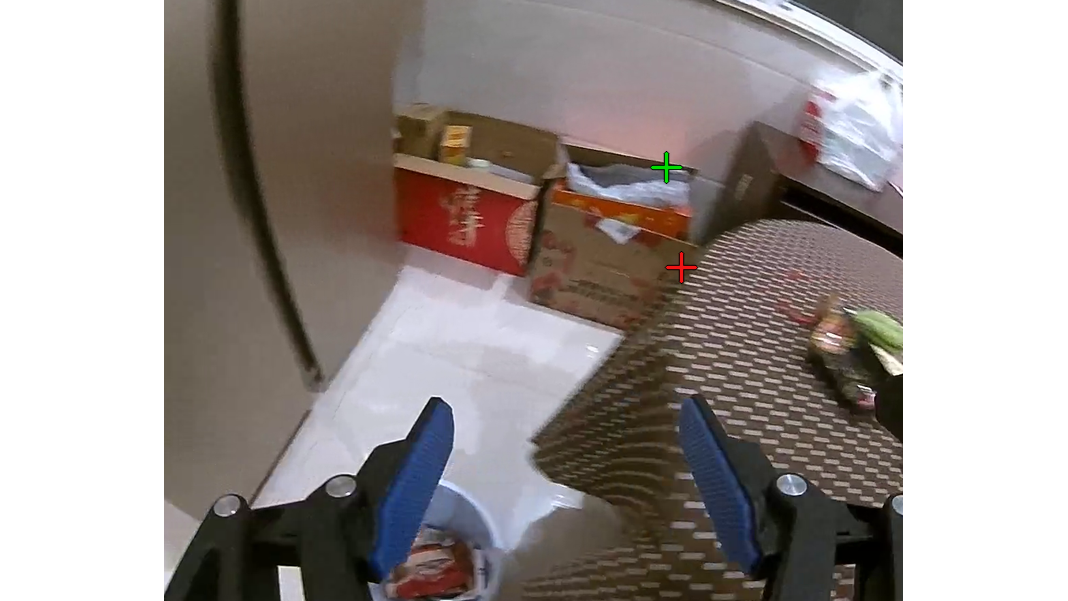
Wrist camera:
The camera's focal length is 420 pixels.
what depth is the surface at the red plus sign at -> about 101.9 cm
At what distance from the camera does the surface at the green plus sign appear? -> about 97.9 cm
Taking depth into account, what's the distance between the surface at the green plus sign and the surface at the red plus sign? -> about 25.8 cm
